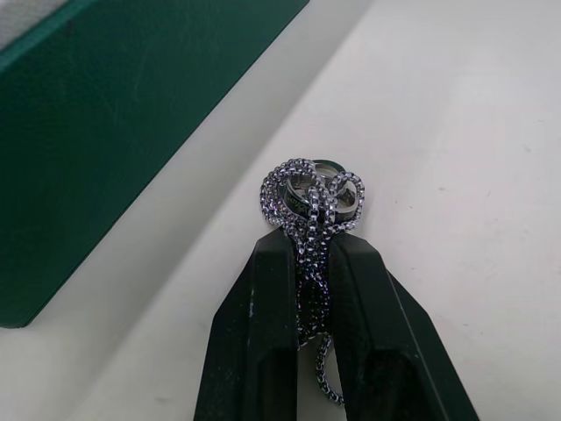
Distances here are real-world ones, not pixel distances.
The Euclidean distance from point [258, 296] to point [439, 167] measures 8.5 cm.
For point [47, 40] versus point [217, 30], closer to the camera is point [47, 40].
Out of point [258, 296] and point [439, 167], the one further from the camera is point [439, 167].
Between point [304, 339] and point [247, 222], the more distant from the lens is point [247, 222].
